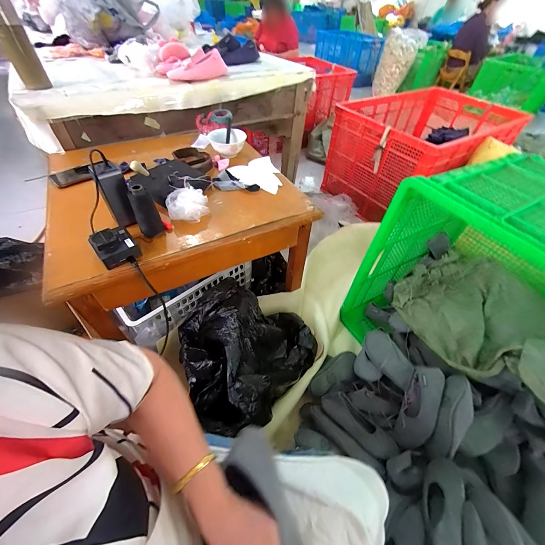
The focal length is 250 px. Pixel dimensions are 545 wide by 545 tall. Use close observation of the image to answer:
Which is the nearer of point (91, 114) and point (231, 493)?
point (231, 493)

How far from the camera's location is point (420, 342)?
93.4 centimetres

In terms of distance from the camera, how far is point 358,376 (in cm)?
89.0

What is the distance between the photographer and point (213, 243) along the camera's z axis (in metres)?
0.575

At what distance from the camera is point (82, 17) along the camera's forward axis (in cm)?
112.9

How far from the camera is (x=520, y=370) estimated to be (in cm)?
71.9

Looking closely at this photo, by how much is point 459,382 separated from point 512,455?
0.287 metres

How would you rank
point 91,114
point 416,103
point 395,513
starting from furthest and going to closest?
point 416,103 → point 91,114 → point 395,513

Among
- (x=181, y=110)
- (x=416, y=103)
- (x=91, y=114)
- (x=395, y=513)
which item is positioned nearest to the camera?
(x=395, y=513)

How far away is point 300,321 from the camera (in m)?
0.906

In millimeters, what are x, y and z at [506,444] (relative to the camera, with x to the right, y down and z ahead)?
(716, 527, 776)

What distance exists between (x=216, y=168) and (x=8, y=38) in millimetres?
697

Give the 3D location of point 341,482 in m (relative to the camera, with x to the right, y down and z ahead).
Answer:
(0.109, 0.334, 0.403)

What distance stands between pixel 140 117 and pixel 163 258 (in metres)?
0.650

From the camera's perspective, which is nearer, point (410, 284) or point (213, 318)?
point (213, 318)

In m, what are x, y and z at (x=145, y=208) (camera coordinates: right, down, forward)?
(-0.274, -0.137, 0.547)

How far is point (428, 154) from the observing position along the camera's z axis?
115.7cm

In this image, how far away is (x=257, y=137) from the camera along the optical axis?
1990 mm

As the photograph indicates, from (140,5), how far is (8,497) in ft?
5.716

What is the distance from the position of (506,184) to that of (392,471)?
2.644 feet

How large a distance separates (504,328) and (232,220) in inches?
38.12

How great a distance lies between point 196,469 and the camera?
0.316 meters
